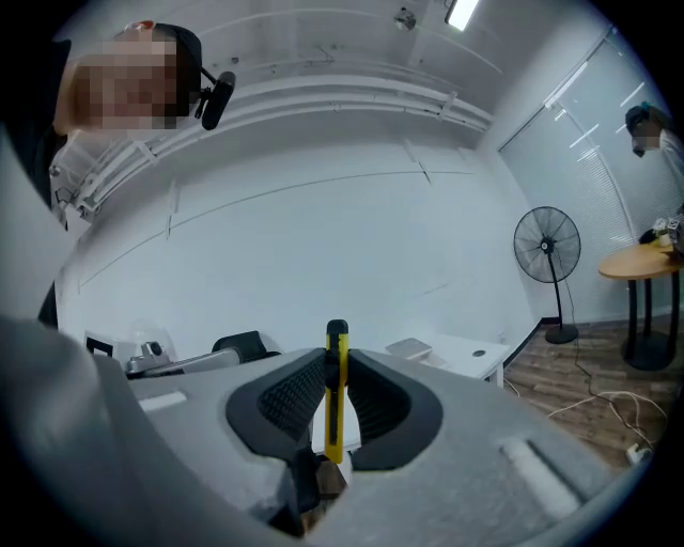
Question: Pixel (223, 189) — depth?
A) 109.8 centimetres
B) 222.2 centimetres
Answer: A)

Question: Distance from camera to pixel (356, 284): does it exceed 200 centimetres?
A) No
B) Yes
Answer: A)

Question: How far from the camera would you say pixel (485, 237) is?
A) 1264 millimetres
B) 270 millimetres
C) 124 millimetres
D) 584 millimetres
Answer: A)

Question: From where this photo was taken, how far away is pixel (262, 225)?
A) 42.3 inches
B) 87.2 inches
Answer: A)

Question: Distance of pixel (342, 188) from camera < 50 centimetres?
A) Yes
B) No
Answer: B)

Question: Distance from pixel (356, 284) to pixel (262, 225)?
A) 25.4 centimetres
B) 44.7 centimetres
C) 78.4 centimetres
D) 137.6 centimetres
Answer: C)

